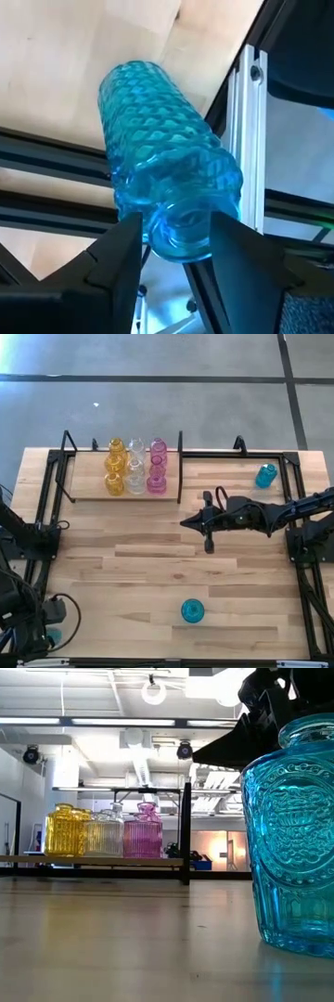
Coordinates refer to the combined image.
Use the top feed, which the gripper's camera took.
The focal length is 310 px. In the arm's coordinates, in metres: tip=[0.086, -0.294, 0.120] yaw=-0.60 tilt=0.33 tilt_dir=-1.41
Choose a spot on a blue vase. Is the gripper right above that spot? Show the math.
Blue vase: pixel (164, 193)
Where the gripper would land: (176, 215)
Error right in the image ≈ -0.003 m
Error up in the image ≈ 0.006 m
Image right, in the arm's axes = (cos(yaw), sin(yaw)) = (cos(-0.60), sin(-0.60)) = (0.825, -0.565)
Image up, in the arm's axes = (-sin(yaw), cos(yaw)) = (0.565, 0.825)
Move = error right * image right + error up * image up = -0.003 * (0.825, -0.565) + 0.006 * (0.565, 0.825) = (0.001, 0.007) m
Target = tip + move = (0.086, -0.294) + (0.001, 0.007) = (0.087, -0.287) m
Length of the move = sqrt(0.001^2 + 0.007^2) = 0.007 m
Lined up (within 0.02 m)? 0.007 < 0.02, so yes
